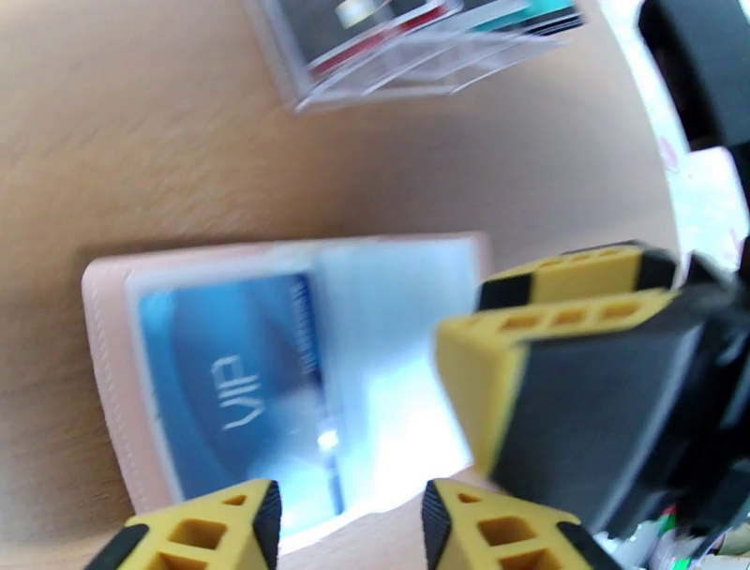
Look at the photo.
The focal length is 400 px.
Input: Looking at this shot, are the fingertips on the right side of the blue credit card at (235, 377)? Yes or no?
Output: yes
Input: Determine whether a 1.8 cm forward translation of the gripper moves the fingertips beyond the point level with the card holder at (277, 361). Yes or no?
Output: no
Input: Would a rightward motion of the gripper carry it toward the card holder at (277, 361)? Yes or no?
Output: no
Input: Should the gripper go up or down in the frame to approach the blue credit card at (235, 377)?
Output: up
